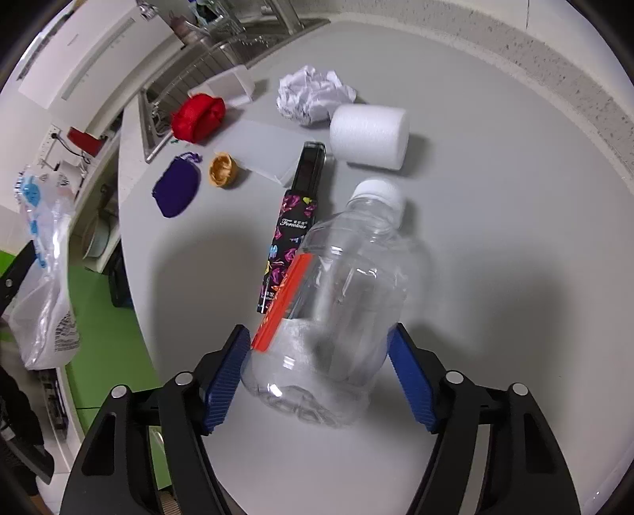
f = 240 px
Depth estimate for pixel (379, 266), please. In mm, please.
103

Depth estimate for the bottle seen at (337, 301), please. In mm, please.
94

Depth estimate for the counter seen at (495, 238), please. In mm, please.
127

